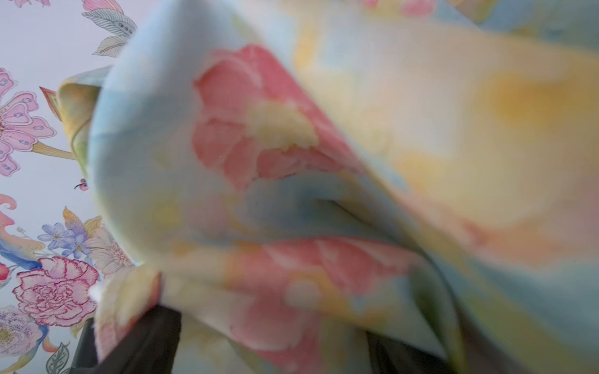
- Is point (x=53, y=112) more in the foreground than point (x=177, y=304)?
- No.
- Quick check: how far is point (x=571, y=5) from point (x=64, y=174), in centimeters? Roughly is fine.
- Around 51 cm.
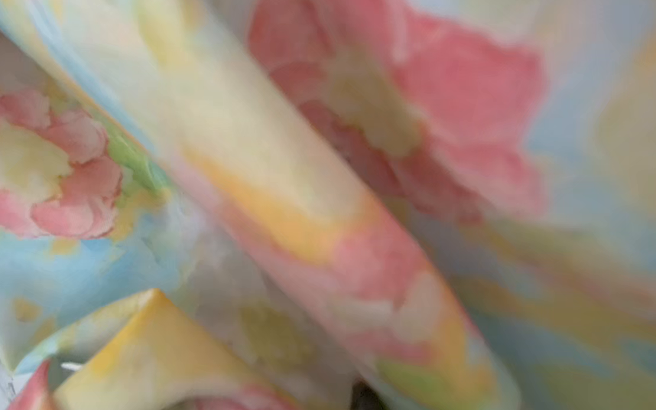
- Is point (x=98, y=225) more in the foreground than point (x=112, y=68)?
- No.
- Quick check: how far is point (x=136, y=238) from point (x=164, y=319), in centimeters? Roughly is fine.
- Around 5 cm.
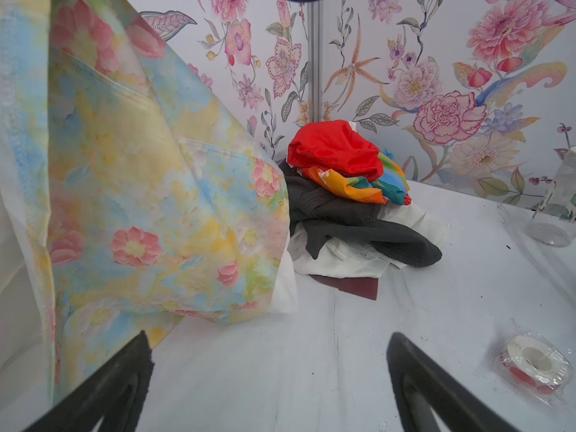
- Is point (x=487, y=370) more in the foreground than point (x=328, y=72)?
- Yes.
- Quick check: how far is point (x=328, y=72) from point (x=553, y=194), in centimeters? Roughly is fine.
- Around 66 cm.
